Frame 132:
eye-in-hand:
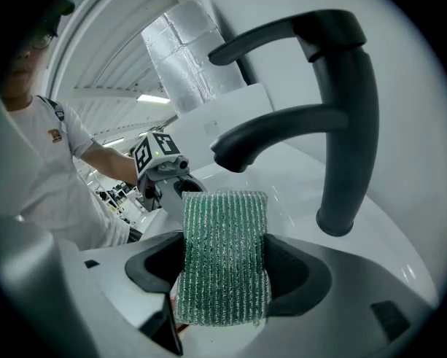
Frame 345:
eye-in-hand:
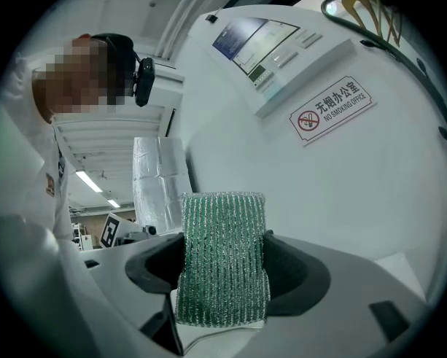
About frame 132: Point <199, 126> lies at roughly 43 cm from the camera.
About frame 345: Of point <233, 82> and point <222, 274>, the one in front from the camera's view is point <222, 274>.
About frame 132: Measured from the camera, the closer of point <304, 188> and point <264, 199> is point <264, 199>.
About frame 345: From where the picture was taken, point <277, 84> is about 27 cm away.
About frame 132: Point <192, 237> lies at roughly 8 cm from the camera.
